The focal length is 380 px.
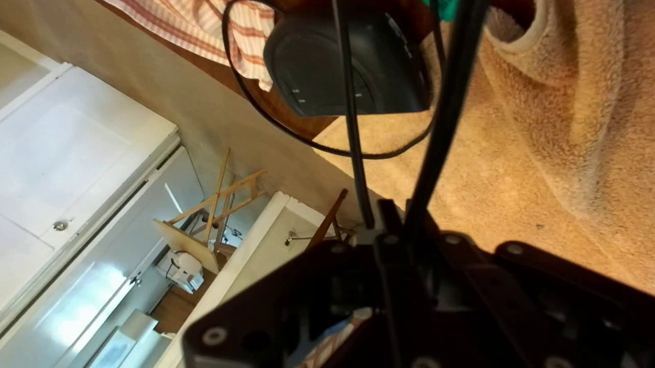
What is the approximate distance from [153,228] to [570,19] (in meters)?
3.25

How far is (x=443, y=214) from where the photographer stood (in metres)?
0.42

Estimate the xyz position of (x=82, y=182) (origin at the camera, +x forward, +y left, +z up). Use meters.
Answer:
(2.308, 1.524, 0.018)

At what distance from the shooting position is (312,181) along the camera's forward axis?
6.990 ft

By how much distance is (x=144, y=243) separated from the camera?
3016 mm

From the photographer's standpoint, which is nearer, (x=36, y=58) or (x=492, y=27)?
(x=492, y=27)

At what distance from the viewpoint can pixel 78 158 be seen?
2347 mm

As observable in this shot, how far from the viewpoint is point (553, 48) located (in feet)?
0.64

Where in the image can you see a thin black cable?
(353, 117)

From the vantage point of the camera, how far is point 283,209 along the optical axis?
2533mm

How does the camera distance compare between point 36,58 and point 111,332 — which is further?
point 111,332

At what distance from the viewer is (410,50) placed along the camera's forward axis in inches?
10.05

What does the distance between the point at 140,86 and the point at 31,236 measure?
3.508 feet

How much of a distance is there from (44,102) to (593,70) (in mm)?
3010

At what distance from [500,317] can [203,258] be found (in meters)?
2.36

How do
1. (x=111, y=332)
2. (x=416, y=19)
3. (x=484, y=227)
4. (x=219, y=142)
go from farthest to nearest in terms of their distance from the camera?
1. (x=111, y=332)
2. (x=219, y=142)
3. (x=484, y=227)
4. (x=416, y=19)

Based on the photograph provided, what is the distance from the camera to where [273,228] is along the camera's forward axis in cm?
247.7

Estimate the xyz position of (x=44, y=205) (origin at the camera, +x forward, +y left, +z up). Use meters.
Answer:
(2.222, 1.688, -0.119)
